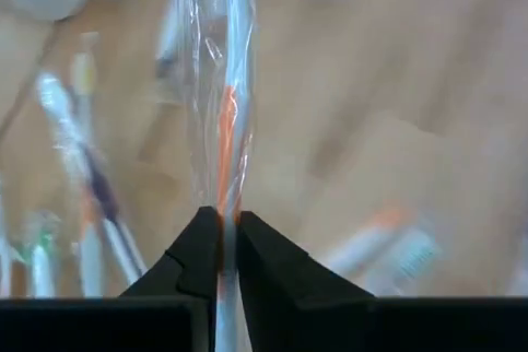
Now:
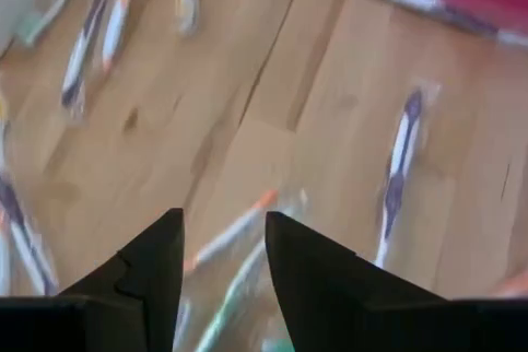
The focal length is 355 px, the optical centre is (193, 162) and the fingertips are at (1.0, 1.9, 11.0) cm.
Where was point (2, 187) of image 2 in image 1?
[94, 176]
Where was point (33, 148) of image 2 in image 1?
[122, 124]
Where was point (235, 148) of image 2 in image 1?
[362, 149]
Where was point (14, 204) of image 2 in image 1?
[108, 196]
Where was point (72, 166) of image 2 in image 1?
[170, 155]
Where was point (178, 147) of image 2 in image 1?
[294, 140]
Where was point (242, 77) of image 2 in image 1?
[378, 60]
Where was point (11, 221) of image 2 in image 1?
[104, 214]
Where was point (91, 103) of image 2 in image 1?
[191, 76]
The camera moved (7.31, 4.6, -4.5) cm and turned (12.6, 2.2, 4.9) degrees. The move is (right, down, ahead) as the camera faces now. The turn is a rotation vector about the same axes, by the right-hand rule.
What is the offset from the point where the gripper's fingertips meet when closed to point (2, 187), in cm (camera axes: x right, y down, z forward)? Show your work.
Match in image 1: (94, 176)
Lens distortion: small
Without the rotation = (94, 176) rotated by (-12.6, -2.2, -4.9) degrees = (80, 266)
Disparity in y = 266 − 187 = 79 px
Pixels from centre = 266 − 162 = 104 px
Depth = (focal length × move down − pixels from centre × move ahead) / disparity = (355 × 4.6 − 104 × (-4.5)) / 79 = (1633 − (-468)) / 79 = 2101 / 79 = 26.6 cm
Right of the camera = (x − centre x) × depth / focal length = (2 − 193) × 26.6 / 355 = -14.3 cm
Down from the camera = (y − centre y) × depth / focal length = (187 − 162) × 26.6 / 355 = 1.9 cm
Offset = (right, down, depth) − fingertips = (-14.3, 1.9, 26.6) − (1.0, 1.9, 11.0) = (-15.3, 0.0, 15.6) cm
Would the fingertips close on that exact spot? no
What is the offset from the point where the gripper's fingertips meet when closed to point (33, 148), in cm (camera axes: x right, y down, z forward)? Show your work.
Match in image 1: (122, 124)
Lens distortion: small
Without the rotation = (122, 124) rotated by (-12.6, -2.2, -4.9) degrees = (108, 209)
Disparity in x = 108 − 33 = 75 px
Pixels from centre = 108 − 193 = -85 px
Depth = (focal length × move right − pixels from centre × move ahead) / disparity = (355 × 7.31 − (-85) × (-4.5)) / 75 = (2595.05 − 382.5) / 75 = 2212.55 / 75 = 29.5 cm
Right of the camera = (x − centre x) × depth / focal length = (33 − 193) × 29.5 / 355 = -13.3 cm
Down from the camera = (y − centre y) × depth / focal length = (148 − 162) × 29.5 / 355 = -1.2 cm
Offset = (right, down, depth) − fingertips = (-13.3, -1.2, 29.5) − (1.0, 1.9, 11.0) = (-14.3, -3.1, 18.5) cm
Would the fingertips close on that exact spot? no
